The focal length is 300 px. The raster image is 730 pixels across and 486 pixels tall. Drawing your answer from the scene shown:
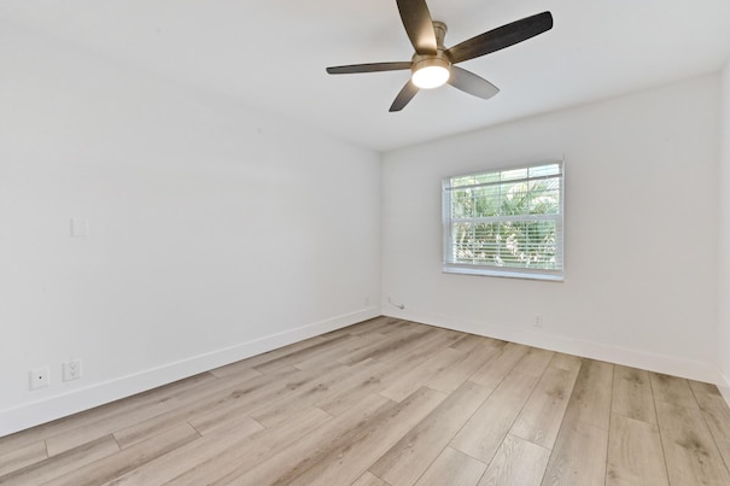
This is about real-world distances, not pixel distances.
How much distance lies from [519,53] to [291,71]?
1.64 meters

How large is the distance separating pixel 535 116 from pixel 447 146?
102cm

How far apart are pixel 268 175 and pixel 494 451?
2878 mm

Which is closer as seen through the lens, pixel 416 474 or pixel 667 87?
pixel 416 474

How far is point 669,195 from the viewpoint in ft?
8.11

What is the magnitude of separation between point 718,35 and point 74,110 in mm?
4172

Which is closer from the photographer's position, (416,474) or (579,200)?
(416,474)

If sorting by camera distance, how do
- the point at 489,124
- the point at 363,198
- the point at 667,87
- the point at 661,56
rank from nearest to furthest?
the point at 661,56 → the point at 667,87 → the point at 489,124 → the point at 363,198

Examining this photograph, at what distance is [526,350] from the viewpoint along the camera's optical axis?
3029 millimetres

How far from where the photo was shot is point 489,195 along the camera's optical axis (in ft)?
11.5

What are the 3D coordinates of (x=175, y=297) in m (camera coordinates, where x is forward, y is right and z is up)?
(2.51, -1.54, -0.44)

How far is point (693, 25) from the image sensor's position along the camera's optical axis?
176 cm

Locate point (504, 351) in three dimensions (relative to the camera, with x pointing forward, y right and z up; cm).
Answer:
(301, 140, -108)

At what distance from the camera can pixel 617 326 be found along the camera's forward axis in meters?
2.69

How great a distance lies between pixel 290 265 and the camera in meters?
3.32

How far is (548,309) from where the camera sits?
3050mm

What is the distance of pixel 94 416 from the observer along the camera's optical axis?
78.9 inches

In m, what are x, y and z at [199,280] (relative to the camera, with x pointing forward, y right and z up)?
(2.65, -1.42, -0.32)

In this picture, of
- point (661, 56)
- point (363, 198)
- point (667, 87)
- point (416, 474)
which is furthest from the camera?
point (363, 198)

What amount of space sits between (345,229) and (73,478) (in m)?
3.02

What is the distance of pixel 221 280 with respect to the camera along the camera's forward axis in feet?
9.11

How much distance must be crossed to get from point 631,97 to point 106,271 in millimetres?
4426

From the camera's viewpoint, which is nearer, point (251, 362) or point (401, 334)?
point (251, 362)
